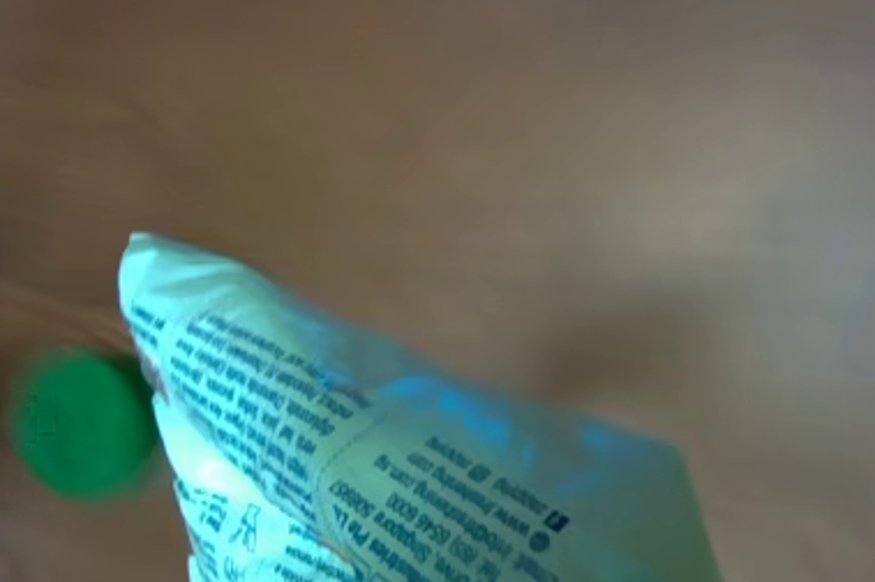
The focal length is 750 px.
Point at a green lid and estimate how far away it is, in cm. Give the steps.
Pixel: (81, 405)
Edges: (84, 352), (84, 497)
Size in the image = 497 − 352 = 145 px
Physical size ≈ 6.4 cm
Distance = focal length × physical size / size in the image = 750 × 6.4 / 145 = 33.1 cm
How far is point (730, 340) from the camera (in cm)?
33.9
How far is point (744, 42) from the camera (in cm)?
34.0
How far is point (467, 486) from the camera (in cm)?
8.2
